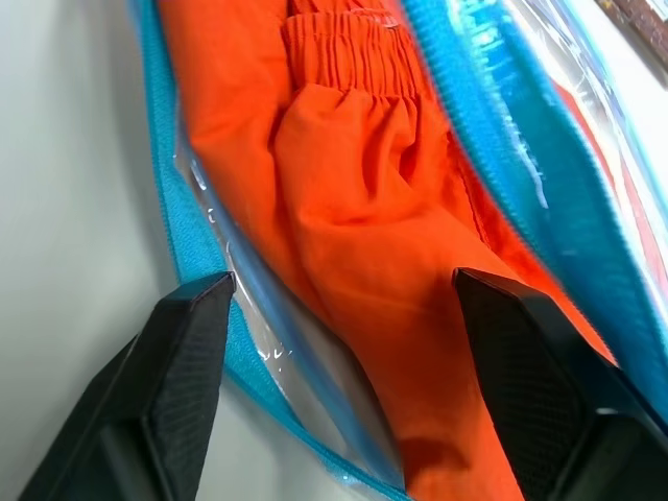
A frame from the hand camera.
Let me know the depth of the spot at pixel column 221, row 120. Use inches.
about 3.8 in

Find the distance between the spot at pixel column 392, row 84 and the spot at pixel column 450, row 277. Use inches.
about 2.4 in

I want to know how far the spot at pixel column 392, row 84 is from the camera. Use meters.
about 0.120 m

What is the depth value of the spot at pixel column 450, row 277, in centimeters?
about 9.8 cm

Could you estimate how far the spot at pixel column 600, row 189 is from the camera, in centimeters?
about 9.2 cm

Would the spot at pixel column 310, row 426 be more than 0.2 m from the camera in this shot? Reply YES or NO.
NO

